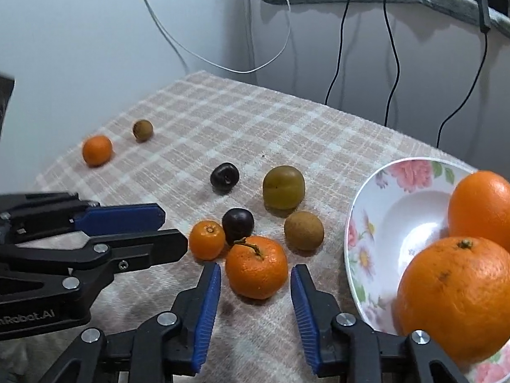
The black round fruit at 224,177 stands 18 millimeters high.
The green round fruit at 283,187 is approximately 31 millimeters in width.
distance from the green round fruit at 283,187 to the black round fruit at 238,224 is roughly 43 millimeters
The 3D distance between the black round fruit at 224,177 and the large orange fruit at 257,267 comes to 94 millimeters.
